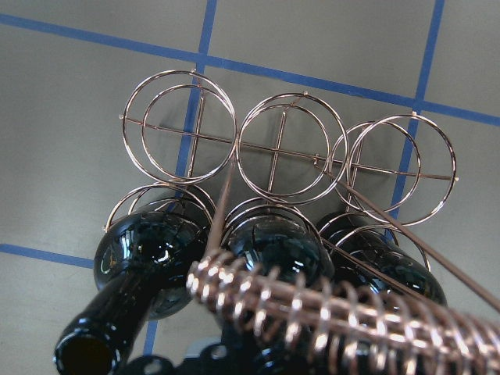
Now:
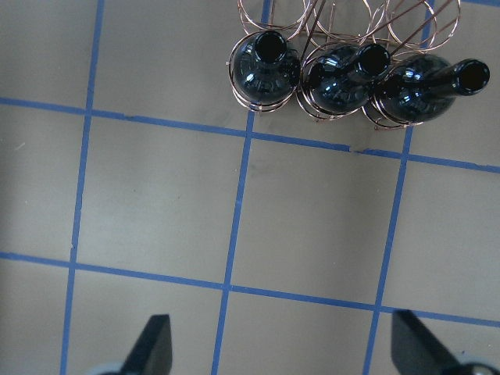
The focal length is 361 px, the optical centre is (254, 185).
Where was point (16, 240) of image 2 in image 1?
out of view
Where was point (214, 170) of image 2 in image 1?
hidden
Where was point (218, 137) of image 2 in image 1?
hidden
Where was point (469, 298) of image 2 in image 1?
out of view
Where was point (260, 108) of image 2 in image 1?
hidden
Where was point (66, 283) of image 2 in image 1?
out of view
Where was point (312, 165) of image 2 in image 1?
hidden
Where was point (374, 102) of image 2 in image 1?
hidden
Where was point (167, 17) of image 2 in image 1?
[53, 112]
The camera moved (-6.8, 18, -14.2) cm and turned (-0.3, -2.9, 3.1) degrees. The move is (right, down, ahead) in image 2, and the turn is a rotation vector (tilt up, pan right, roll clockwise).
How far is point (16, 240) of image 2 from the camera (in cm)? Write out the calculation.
In image 1: out of view, so can't triangulate
Depth by eye ≈ 56.8 cm
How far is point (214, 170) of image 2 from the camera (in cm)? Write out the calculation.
In image 1: hidden, so can't triangulate
Depth by eye ≈ 55.3 cm
